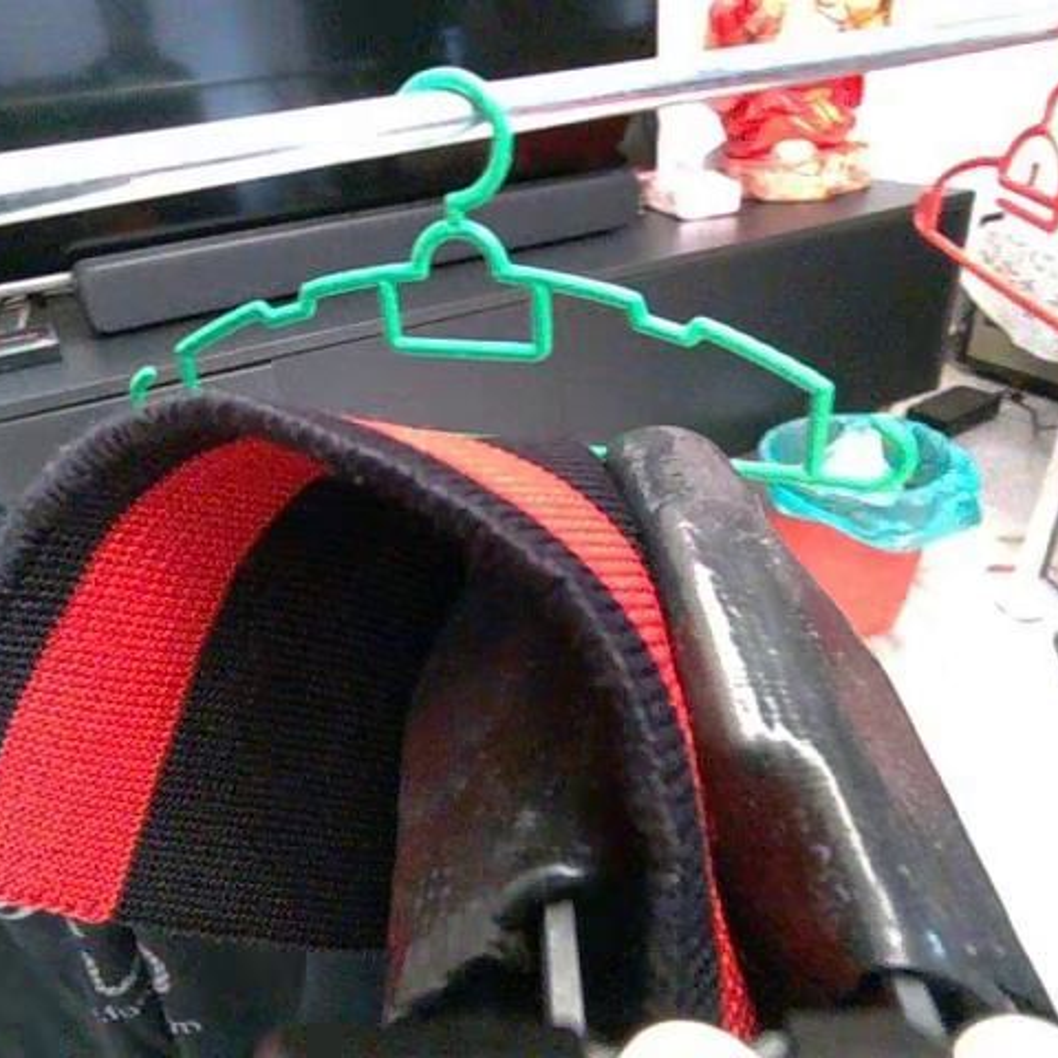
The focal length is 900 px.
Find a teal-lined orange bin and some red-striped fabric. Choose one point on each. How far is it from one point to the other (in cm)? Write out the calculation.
Teal-lined orange bin: pixel (858, 541), depth: about 114.2 cm
Red-striped fabric: pixel (89, 739), depth: about 7.9 cm
Difference in the image plane: about 51.2 cm
Depth difference = 114.2 - 7.9 = 106.3 cm
Distance = sqrt(difference in the image plane^2 + depth difference^2) = sqrt(51.2^2 + 106.3^2) = 118.0 cm
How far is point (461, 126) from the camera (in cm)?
37.7
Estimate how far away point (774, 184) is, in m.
1.361
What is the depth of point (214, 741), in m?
0.085
